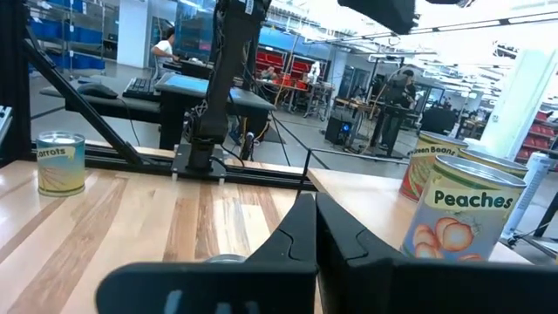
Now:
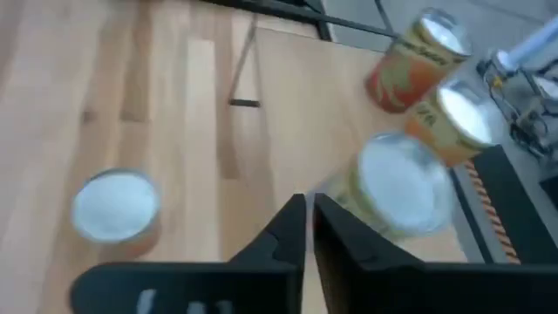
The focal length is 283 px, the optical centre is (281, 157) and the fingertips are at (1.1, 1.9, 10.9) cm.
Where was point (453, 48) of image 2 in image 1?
[454, 142]
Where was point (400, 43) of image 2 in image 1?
[415, 152]
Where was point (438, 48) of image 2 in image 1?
[444, 143]
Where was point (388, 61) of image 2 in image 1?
[411, 167]
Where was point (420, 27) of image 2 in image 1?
[424, 136]
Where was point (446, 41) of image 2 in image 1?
[447, 140]
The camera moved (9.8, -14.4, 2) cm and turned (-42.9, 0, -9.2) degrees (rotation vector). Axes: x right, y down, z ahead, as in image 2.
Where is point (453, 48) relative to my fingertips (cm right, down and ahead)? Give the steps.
In image 1: (454, 142)
Lens distortion: small
Corrected for the turn = (454, 142) rotated by (42.9, 0, 9.2) degrees = (539, -85)
Parallax in y = -85 − 48 = -133 px
Pixels from centre = -85 − 157 = -242 px
Depth = (focal length × move down − pixels from centre × move ahead) / parallax = (283 × (-14.4) − (-242) × 2) / (-133) = (-4075.2 − (-484)) / (-133) = -3591.2 / (-133) = 27.0 cm
Right of the camera ≈ 16.6 cm
Down from the camera ≈ -10.6 cm
Offset = (right, down, depth) − fingertips = (16.6, -10.6, 27.0) − (1.1, 1.9, 10.9) = (15.5, -12.5, 16.1) cm
If I closed now, would that point be between the fingertips? no
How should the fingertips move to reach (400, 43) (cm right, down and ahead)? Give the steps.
In image 1: (415, 152)
Lens distortion: small
Corrected for the turn = (415, 152) rotated by (42.9, 0, 9.2) degrees = (481, -78)
Parallax in y = -78 − 43 = -121 px
Pixels from centre = -78 − 157 = -235 px
Depth = (focal length × move down − pixels from centre × move ahead) / parallax = (283 × (-14.4) − (-235) × 2) / (-121) = (-4075.2 − (-470)) / (-121) = -3605.2 / (-121) = 29.8 cm
Right of the camera ≈ 12.6 cm
Down from the camera ≈ -12.2 cm
Offset = (right, down, depth) − fingertips = (12.6, -12.2, 29.8) − (1.1, 1.9, 10.9) = (11.5, -14.1, 18.9) cm
If I closed now, would that point be between the fingertips? no
